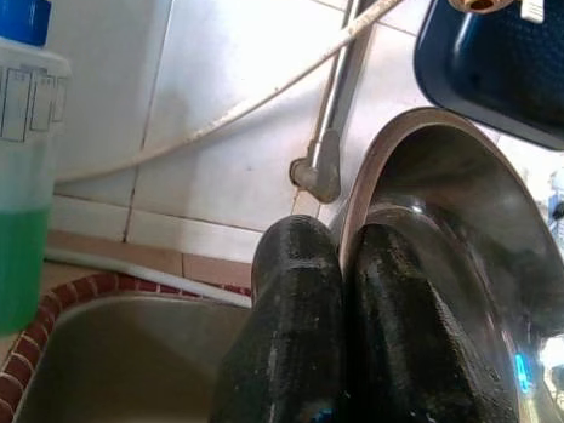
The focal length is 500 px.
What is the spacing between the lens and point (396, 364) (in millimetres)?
61

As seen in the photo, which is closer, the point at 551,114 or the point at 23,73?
the point at 23,73

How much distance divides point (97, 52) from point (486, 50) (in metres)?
0.365

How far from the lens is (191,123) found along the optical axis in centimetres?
46.7

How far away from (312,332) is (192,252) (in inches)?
17.77

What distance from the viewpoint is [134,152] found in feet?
1.518

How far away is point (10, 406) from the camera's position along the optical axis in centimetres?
25.8

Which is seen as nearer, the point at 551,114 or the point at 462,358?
the point at 462,358

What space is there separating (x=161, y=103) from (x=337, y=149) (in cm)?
17.0

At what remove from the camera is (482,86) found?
479 mm

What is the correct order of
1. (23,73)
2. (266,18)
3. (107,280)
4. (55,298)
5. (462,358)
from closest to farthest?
(462,358), (23,73), (55,298), (107,280), (266,18)

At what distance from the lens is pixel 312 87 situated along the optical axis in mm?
480

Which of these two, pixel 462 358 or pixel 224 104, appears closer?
pixel 462 358

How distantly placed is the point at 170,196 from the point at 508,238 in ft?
1.136

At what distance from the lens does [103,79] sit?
0.440 metres

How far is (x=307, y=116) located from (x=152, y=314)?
24.0 centimetres

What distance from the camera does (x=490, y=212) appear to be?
0.205 m

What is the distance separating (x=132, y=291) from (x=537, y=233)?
32.0cm

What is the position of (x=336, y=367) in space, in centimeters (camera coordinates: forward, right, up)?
(6.1, 0.7, -2.0)

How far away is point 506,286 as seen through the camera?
21.4 centimetres

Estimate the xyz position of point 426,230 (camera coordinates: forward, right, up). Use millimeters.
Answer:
(202, 61, -8)

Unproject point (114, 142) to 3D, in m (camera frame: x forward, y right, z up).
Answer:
(0.456, -0.155, 0.064)

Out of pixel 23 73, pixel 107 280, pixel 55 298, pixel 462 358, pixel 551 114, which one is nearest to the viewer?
pixel 462 358
